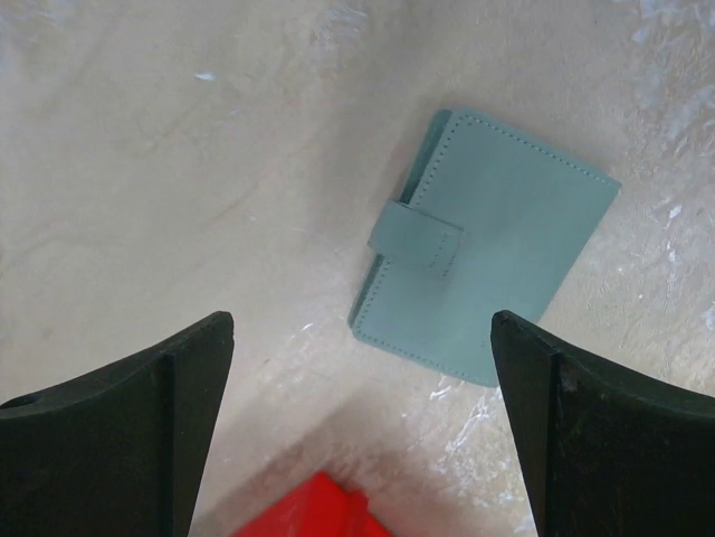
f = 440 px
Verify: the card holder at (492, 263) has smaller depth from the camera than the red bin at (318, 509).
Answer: Yes
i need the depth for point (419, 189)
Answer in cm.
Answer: Somewhere near 17.3cm.
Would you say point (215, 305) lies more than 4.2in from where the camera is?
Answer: Yes
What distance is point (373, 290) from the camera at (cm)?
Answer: Point (373, 290) sits about 19.0cm away.
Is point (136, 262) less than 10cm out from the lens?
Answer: No
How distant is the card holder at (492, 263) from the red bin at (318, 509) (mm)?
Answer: My estimate is 150mm.
